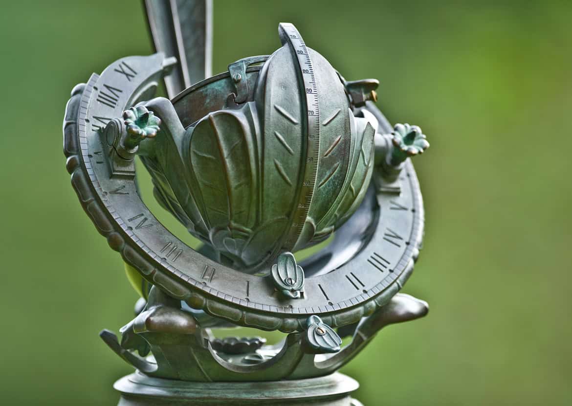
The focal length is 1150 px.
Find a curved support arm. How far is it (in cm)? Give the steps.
Pixel: (365, 334)
Edges: (289, 378), (421, 300)
Span in the image = √((421 - 289)² + (378 - 300)²) = 153 px
Physical span ≈ 12.8 cm
Distance from the camera = focal length × physical span / span in the image = 1150 × 12.8 / 153 = 96.2 cm
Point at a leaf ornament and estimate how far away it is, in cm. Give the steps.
Pixel: (288, 275)
Edges: (282, 253), (294, 298)
Span in the image = √((294 - 282)² + (298 - 253)²) = 47 px
Physical span ≈ 3.6 cm
Distance from the camera = focal length × physical span / span in the image = 1150 × 3.6 / 47 = 88.1 cm
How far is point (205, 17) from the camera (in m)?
1.138
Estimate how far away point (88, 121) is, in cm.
91.9
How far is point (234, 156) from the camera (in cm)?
88.3
